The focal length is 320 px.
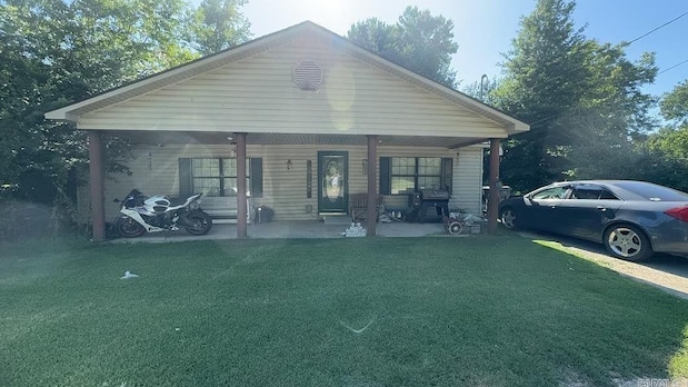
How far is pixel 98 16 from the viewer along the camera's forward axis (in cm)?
1152

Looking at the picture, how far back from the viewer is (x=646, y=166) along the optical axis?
10.1 metres

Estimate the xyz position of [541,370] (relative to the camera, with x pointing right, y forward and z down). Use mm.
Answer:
(1570, 2501, 1406)

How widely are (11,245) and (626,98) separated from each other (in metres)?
32.6

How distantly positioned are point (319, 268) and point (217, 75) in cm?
475

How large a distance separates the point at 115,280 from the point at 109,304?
0.97 meters

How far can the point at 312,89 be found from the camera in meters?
7.06

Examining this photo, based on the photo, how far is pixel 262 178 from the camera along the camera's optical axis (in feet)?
33.1

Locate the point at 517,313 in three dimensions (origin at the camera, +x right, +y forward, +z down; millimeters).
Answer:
(1950, 3542, 1342)

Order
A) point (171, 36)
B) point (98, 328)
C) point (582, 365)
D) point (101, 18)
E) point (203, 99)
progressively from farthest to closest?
point (171, 36)
point (101, 18)
point (203, 99)
point (98, 328)
point (582, 365)

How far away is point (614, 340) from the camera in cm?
296

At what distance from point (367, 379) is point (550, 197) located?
23.8ft

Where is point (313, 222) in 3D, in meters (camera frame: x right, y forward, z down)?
(-0.92, 9.77, 0.91)

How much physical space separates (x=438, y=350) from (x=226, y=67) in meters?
6.71

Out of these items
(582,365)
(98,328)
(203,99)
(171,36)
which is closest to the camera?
(582,365)

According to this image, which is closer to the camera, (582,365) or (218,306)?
(582,365)

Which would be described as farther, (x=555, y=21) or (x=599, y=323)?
(x=555, y=21)

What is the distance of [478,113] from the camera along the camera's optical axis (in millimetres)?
7516

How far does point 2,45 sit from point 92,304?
25.0ft

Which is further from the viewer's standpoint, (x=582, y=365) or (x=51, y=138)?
(x=51, y=138)

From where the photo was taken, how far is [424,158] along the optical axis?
426 inches

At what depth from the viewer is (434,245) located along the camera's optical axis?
673 cm

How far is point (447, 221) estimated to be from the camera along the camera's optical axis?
8.10 meters
